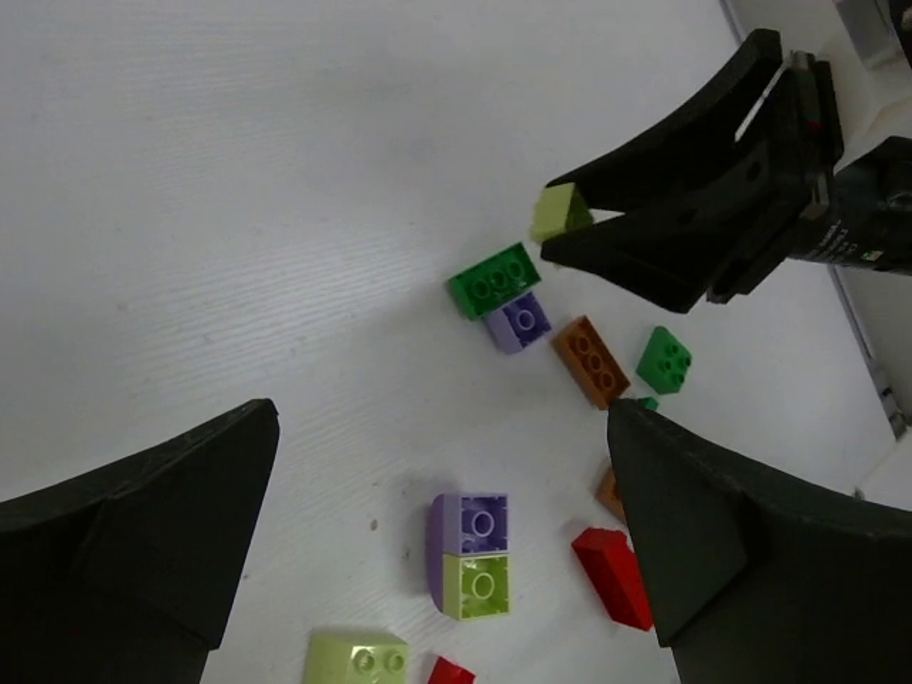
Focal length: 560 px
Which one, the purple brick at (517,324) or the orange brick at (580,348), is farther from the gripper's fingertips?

orange brick

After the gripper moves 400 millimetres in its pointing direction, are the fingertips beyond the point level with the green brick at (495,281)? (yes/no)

Yes.

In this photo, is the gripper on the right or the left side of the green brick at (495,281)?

left

